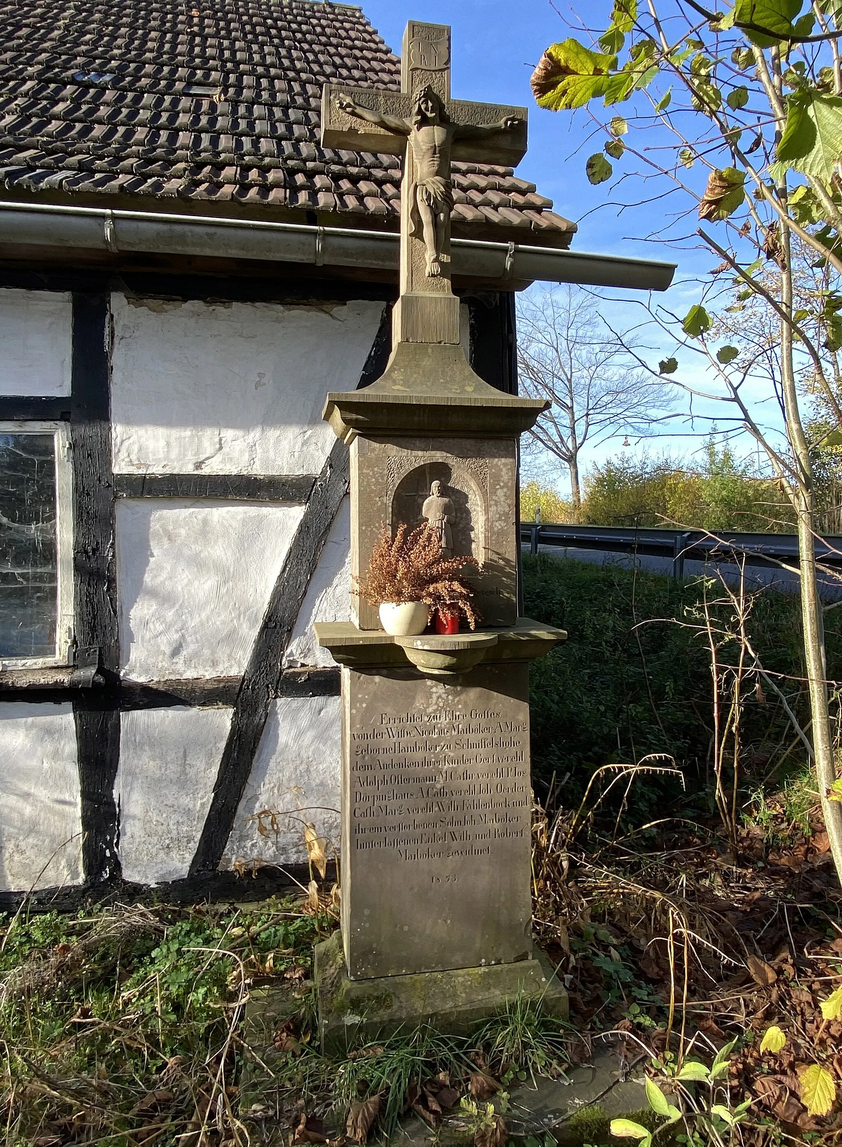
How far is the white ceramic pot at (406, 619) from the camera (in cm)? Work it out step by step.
Edge pixels: (379, 618), (429, 618)
True span ≈ 17.0 cm
Apparent span = 429 − 379 = 50 px
Focal length ≈ 710 px
Depth = focal length × true span ÷ apparent span = 710 × 17.0 ÷ 50 = 241.4 cm
